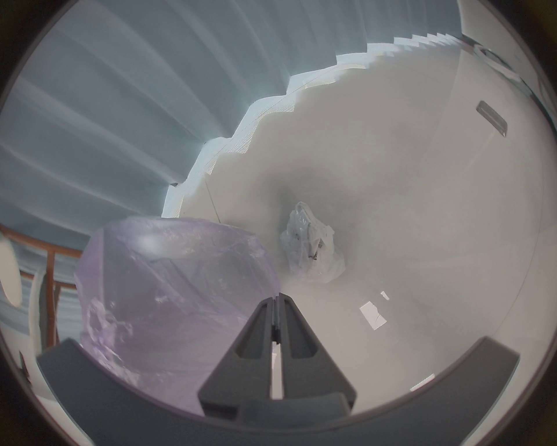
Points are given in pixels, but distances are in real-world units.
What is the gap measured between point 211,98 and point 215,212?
0.292 meters

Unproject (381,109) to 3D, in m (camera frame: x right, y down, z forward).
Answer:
(0.224, -0.246, 0.235)

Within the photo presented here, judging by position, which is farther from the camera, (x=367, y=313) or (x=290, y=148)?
(x=290, y=148)

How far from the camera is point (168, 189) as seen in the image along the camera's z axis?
474mm

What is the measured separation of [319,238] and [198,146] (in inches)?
19.10

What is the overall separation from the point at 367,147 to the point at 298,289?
0.913 ft

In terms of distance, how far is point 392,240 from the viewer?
0.184m

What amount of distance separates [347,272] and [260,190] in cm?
22.4

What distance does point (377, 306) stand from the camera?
17.0cm

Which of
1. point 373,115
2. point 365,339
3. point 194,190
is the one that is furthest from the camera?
point 194,190

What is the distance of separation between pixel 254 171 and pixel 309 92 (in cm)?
28.8

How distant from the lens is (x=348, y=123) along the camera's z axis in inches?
10.37

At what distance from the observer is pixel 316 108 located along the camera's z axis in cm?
31.1

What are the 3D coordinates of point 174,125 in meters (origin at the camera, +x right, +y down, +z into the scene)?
(-0.300, -0.283, 0.330)

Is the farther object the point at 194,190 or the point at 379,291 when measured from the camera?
the point at 194,190

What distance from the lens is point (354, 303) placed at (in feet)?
0.605

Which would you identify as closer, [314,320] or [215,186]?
[314,320]

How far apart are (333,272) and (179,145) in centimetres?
50.8

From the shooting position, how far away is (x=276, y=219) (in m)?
0.275

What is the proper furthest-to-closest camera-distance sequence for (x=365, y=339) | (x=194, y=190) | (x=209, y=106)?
(x=194, y=190)
(x=209, y=106)
(x=365, y=339)

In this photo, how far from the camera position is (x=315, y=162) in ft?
0.900

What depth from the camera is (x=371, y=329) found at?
0.163 metres

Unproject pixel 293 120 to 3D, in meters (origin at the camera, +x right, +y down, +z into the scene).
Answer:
(0.038, -0.257, 0.331)
